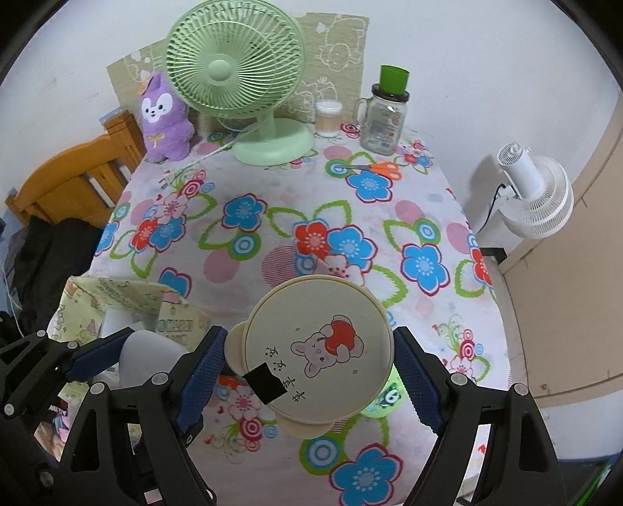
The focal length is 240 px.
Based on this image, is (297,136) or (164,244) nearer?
(164,244)

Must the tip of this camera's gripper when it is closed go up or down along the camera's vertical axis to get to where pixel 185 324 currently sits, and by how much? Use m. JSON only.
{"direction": "down", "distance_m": 0.024}

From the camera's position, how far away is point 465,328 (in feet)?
0.896

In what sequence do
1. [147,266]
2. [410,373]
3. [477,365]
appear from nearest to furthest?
[410,373]
[477,365]
[147,266]

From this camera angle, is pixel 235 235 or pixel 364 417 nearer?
pixel 364 417

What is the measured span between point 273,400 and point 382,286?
0.238 m

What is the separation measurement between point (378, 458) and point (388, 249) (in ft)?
0.918

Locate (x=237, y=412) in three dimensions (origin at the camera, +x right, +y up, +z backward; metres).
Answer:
(-0.083, -0.168, -0.230)

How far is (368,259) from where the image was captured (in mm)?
326

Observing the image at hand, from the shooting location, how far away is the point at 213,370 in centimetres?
9.6

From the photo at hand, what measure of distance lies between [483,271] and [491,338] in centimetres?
11.0

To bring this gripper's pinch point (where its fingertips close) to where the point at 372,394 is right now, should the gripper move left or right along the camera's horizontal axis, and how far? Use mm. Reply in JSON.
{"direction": "right", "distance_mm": 29}

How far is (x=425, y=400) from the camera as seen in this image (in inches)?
2.78

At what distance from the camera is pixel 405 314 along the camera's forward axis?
11.28 inches

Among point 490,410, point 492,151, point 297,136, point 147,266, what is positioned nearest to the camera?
point 490,410

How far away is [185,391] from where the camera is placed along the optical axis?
0.219 feet

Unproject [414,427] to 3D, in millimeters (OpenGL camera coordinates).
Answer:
(124, -191, -217)

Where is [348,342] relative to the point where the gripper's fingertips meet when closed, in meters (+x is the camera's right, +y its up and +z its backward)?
(0.017, 0.001, 0.021)

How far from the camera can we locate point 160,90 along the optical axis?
33.0cm

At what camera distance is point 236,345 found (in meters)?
0.111

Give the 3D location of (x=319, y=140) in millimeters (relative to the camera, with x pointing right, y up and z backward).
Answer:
(20, 271, -466)

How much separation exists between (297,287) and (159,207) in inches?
15.82

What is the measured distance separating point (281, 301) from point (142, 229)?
1.272 ft

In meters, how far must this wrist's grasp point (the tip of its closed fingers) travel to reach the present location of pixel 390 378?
0.173

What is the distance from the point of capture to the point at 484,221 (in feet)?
2.011

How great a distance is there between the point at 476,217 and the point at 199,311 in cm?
106.4

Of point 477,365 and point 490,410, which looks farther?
point 477,365
